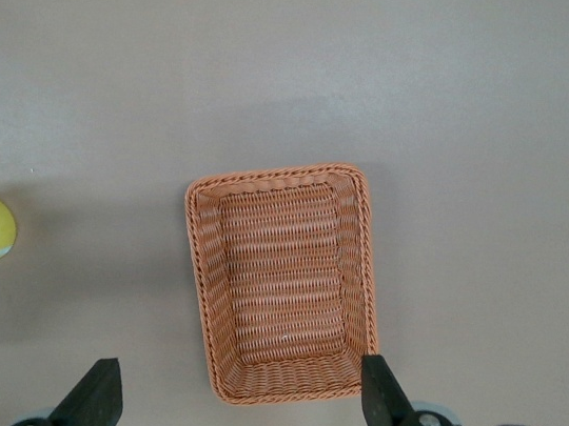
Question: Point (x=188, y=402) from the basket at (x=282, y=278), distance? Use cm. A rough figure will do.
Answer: About 27 centimetres apart.

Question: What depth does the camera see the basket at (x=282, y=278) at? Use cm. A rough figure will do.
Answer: It's 62 centimetres away.

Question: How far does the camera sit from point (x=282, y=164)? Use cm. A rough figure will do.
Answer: The camera is 59 centimetres from point (x=282, y=164).

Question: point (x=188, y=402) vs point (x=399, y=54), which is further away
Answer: Probably point (x=188, y=402).

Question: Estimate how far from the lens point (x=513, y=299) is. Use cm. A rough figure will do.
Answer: 63 centimetres from the camera.

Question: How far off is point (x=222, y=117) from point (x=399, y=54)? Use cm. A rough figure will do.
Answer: That's roughly 26 centimetres.

